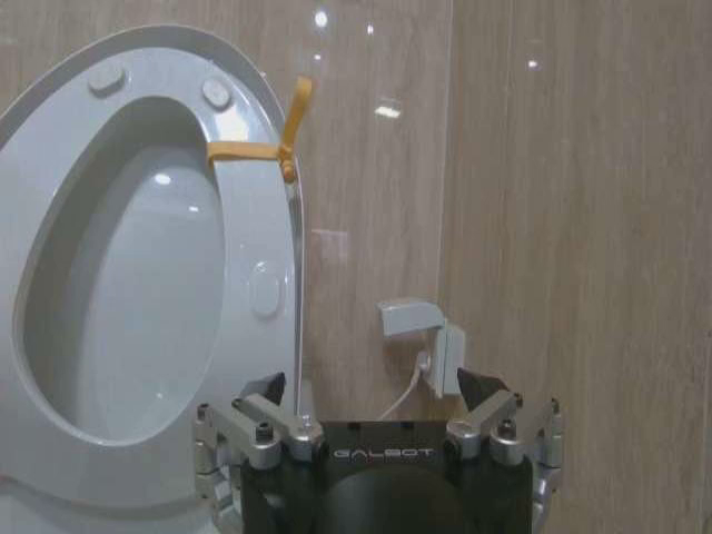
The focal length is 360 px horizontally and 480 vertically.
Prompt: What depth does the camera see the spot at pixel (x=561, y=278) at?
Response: The depth is 19.0in.

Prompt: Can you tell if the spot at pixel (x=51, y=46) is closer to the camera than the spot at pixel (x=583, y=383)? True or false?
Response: false

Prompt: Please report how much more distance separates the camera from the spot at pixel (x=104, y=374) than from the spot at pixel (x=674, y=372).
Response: Roughly 3.5in farther from the camera.

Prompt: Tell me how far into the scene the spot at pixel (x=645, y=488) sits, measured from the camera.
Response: Roughly 13.7in from the viewpoint.

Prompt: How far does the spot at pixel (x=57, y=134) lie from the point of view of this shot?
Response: Approximately 16.4in.

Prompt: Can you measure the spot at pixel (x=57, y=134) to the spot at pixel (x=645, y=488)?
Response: About 27.2in, straight-line.

